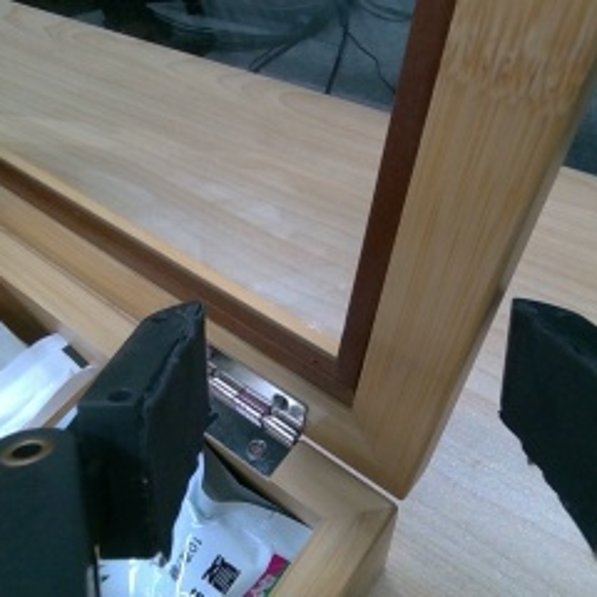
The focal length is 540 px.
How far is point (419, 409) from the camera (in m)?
0.104
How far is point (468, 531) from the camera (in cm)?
18.2
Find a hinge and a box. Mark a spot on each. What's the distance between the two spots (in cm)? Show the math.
Hinge: at (257, 416), depth ≈ 13.2 cm
Box: at (429, 180), depth ≈ 8.2 cm
Gap in the image plane ≈ 5.6 cm
Depth gap = 13.2 − 8.2 = 5.0 cm
Distance = √(gap in the image plane² + depth gap²) = √(5.6² + 5.0²) = 7.5 cm
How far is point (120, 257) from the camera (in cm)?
14.8
